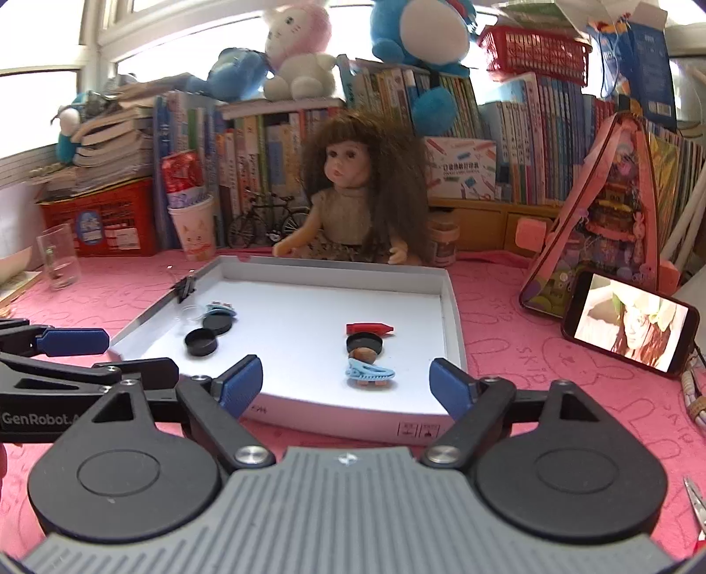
Measure how far pixel (135, 218) and pixel (145, 39) are from each other.
1) 78cm
2) 160cm
3) 54cm
4) 111cm
3
Tell me the distance from the camera to pixel (145, 39).
1) 35cm
2) 56cm
2
Length of the straight line joining pixel (364, 91) and pixel (425, 297)?
1) 36cm
2) 22cm
3) 97cm
4) 59cm
1
Estimate how far from the lens pixel (135, 218) is.
1) 52cm
2) 26cm
1
